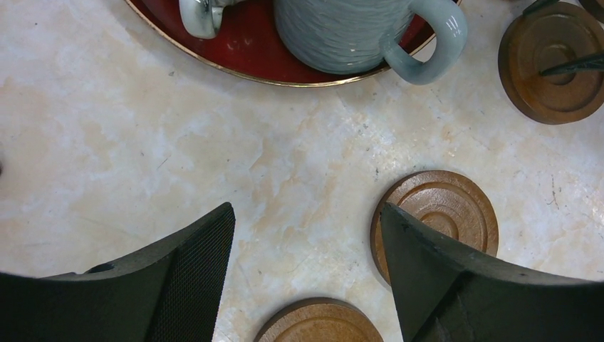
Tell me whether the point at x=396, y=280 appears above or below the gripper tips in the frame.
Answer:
below
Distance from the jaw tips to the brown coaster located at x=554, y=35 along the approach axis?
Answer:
18.9 centimetres
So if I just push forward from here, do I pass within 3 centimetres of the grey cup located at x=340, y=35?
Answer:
no
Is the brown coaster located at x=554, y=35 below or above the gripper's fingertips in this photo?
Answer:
above
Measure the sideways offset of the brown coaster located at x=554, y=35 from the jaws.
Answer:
22.3 centimetres right
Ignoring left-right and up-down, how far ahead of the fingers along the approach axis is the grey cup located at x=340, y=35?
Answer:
10.1 centimetres
